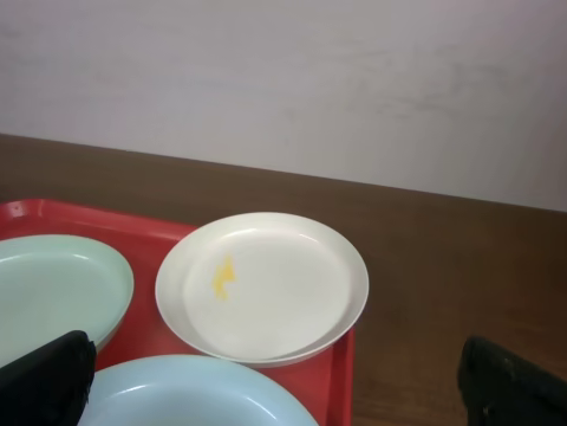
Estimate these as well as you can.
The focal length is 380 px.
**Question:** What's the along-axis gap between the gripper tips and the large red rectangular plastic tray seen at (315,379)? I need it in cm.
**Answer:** approx. 13.5cm

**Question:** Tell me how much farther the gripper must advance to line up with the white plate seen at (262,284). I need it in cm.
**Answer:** approx. 22.5cm

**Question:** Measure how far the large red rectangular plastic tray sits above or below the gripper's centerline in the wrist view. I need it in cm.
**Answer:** 15.9cm down

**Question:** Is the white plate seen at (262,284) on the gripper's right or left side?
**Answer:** left

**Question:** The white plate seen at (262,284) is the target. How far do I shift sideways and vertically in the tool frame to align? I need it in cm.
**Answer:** 1.2cm to the left and 13.9cm down

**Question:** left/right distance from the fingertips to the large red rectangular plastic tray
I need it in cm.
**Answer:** 3.0cm to the right

